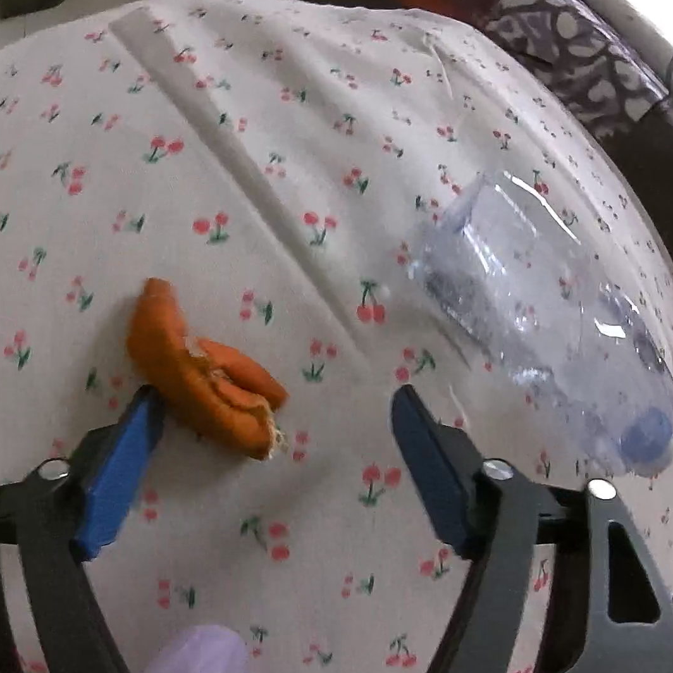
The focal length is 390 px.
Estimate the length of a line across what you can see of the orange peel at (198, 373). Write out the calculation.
Physical size ≈ 5.9 cm
Edges: (132, 313), (277, 445)
Apparent size = √((277 − 132)² + (445 − 313)²) = 196 px
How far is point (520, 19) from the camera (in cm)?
31.0
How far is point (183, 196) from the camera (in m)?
0.147
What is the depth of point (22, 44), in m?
0.166
